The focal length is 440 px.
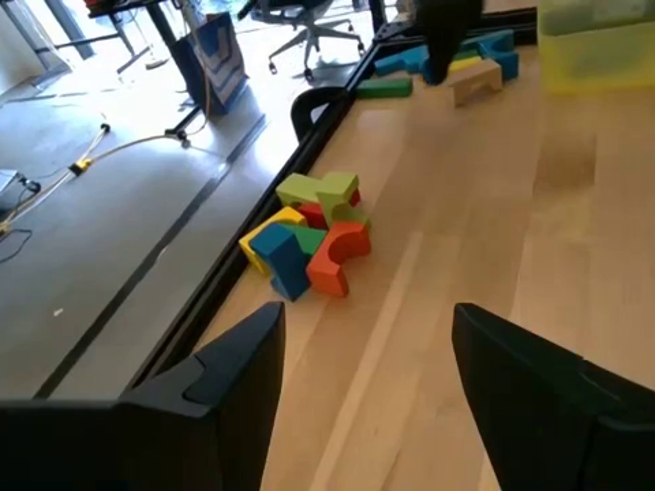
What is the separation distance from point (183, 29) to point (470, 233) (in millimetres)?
2876

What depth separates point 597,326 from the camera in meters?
0.296

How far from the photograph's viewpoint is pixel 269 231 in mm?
364

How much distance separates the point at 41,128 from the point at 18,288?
2080mm

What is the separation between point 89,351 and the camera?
1.667 m

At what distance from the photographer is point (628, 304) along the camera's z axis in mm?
301

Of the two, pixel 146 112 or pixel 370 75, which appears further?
pixel 146 112

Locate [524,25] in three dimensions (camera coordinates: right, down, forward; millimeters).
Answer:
(272, -304, 614)

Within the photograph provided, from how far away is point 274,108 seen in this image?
9.031 feet

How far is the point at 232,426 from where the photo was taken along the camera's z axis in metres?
0.067

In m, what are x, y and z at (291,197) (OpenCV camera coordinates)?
(-0.037, -0.049, 0.449)

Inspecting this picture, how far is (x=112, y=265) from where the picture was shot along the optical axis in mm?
2029

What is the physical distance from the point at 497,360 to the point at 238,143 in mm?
2596

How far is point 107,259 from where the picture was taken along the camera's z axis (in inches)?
81.45

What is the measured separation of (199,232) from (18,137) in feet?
8.592

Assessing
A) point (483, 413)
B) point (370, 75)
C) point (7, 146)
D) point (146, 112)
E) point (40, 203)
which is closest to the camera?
point (483, 413)

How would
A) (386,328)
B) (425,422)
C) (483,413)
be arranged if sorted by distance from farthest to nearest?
(386,328)
(425,422)
(483,413)

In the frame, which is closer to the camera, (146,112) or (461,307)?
(461,307)

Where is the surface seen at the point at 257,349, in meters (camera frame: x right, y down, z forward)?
(-0.013, 0.019, 0.078)

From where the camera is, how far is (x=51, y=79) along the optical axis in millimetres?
4199

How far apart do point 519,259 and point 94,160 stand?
312.7cm

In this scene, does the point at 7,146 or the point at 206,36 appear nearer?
the point at 206,36

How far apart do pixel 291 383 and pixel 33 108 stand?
4754 millimetres
